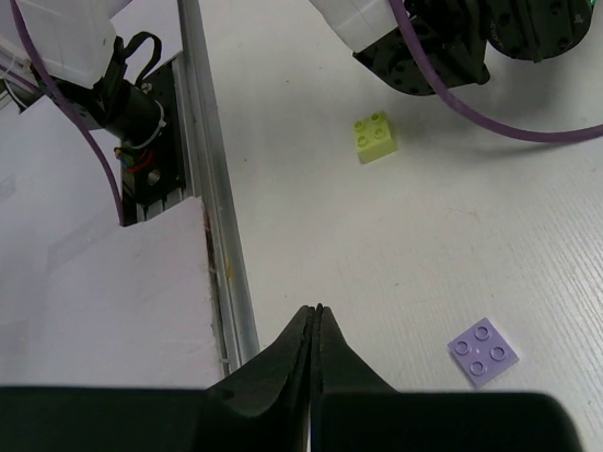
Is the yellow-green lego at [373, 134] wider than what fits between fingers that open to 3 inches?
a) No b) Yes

a) No

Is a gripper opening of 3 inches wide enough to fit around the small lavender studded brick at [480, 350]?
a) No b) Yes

b) Yes

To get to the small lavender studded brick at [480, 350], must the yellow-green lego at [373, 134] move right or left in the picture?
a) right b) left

a) right

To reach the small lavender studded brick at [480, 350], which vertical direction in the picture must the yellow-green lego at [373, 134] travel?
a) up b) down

b) down

